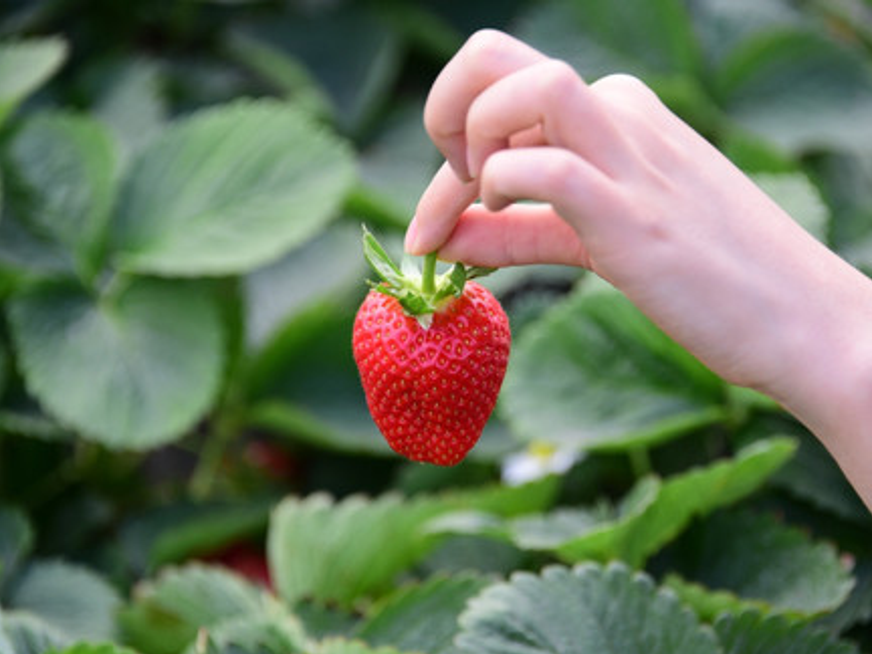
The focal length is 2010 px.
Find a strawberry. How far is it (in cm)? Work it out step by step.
Location: (428, 356)
Edges: (426, 257), (445, 465)
Apparent size = √((445 - 426)² + (465 - 257)²) = 209 px
Actual size ≈ 4.9 cm
Distance from the camera = focal length · actual size / apparent size = 2010 · 4.9 / 209 = 47.1 cm
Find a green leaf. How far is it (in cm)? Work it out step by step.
Location: (665, 507)
Edges: (521, 546), (794, 451)
Apparent size = √((794 - 521)² + (546 - 451)²) = 289 px
Actual size ≈ 8.3 cm
Distance from the camera = focal length · actual size / apparent size = 2010 · 8.3 / 289 = 57.7 cm
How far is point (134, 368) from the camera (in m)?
0.701
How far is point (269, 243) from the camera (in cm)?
70.5
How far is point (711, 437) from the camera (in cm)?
69.6
